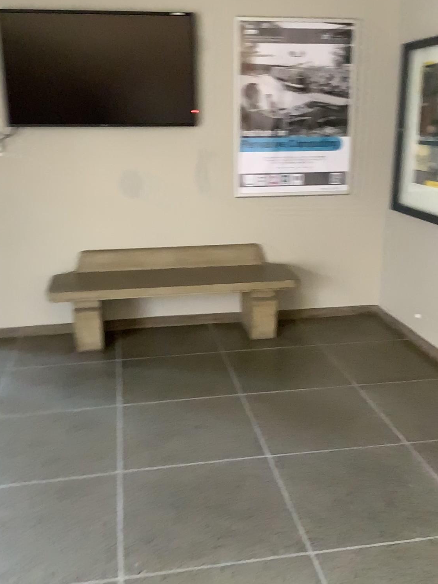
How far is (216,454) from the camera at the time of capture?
9.69 feet

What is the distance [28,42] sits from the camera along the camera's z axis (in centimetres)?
406

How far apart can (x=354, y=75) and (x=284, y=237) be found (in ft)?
4.21

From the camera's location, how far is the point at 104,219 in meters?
4.53

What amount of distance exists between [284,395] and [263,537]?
4.08ft

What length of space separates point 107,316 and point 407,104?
101 inches

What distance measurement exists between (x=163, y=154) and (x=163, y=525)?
2.77m

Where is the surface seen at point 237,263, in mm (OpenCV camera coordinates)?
(128, -203, 4461)

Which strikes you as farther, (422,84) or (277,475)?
(422,84)

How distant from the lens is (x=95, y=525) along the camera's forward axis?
2477mm

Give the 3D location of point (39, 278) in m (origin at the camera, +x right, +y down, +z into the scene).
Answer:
(-1.29, -0.10, 4.55)

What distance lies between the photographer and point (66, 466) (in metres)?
2.88

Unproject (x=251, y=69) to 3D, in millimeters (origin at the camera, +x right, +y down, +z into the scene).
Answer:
(230, -1569, 4389)

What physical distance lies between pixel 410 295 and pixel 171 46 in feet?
7.78

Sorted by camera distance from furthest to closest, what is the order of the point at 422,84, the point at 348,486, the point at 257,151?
1. the point at 257,151
2. the point at 422,84
3. the point at 348,486

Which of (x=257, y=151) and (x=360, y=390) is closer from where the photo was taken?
(x=360, y=390)

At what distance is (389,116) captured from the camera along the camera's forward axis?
15.1 ft

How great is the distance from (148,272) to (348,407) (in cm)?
166

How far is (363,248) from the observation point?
16.1 ft

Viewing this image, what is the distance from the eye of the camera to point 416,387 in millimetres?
3645

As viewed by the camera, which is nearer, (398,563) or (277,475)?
(398,563)

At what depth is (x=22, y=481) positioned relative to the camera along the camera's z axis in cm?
278

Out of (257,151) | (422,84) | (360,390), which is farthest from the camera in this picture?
(257,151)
